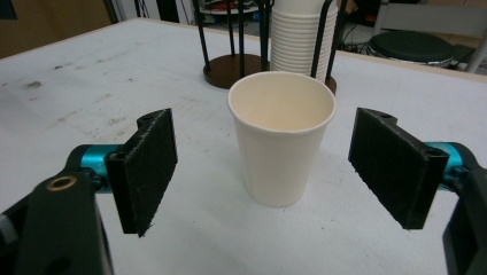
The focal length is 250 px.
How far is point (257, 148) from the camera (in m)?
0.164
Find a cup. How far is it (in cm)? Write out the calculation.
Location: (281, 102)
Edges: (274, 71), (301, 196)
Apparent size = sqrt((301 - 274)^2 + (196 - 71)^2) = 128 px
Actual size ≈ 10.2 cm
Depth = focal length * actual size / apparent size = 250 * 10.2 / 128 = 19.9 cm
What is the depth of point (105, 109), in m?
0.334
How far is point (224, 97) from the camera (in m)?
0.343
